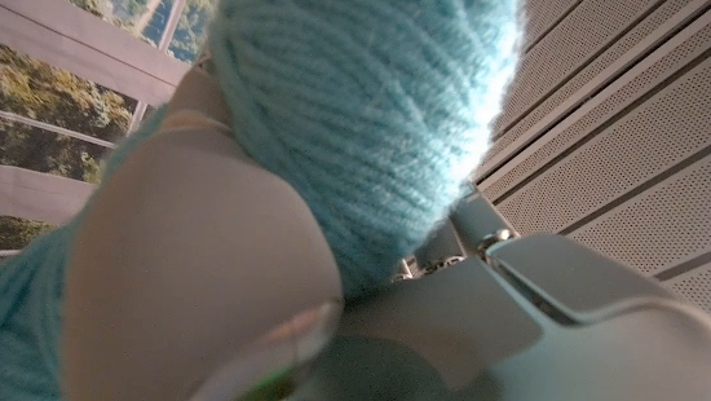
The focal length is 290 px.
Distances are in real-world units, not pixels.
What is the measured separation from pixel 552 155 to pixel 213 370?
1.223 meters

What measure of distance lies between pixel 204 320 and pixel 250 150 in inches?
1.47

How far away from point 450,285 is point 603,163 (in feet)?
3.780

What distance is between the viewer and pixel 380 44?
6.8 cm

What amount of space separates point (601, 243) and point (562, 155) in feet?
0.941

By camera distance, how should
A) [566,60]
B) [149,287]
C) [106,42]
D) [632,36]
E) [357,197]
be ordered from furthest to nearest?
[566,60] → [632,36] → [106,42] → [357,197] → [149,287]

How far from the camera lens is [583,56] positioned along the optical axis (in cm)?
104.2

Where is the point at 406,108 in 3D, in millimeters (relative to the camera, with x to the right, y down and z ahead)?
(12, -21, 72)

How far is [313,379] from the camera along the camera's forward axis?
0.199ft

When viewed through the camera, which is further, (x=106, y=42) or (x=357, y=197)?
(x=106, y=42)

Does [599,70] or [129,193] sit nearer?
[129,193]

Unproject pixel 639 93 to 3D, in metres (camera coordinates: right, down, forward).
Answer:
(0.858, -0.296, 0.918)

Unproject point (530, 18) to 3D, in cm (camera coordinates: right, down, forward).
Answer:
(69.7, -66.7, 119.6)

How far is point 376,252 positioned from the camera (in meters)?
0.079

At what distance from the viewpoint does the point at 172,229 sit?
0.056 meters

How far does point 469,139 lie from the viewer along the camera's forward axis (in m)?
0.085

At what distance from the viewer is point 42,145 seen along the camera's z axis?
49.1 cm

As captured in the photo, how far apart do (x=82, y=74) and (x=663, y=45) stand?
1443 millimetres

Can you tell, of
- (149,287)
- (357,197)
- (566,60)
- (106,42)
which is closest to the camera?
(149,287)

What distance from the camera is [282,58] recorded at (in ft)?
0.228

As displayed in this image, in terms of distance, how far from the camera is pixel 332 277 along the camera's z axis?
0.206ft

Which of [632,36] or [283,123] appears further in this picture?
[632,36]

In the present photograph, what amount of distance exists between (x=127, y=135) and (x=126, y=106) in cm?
5.9
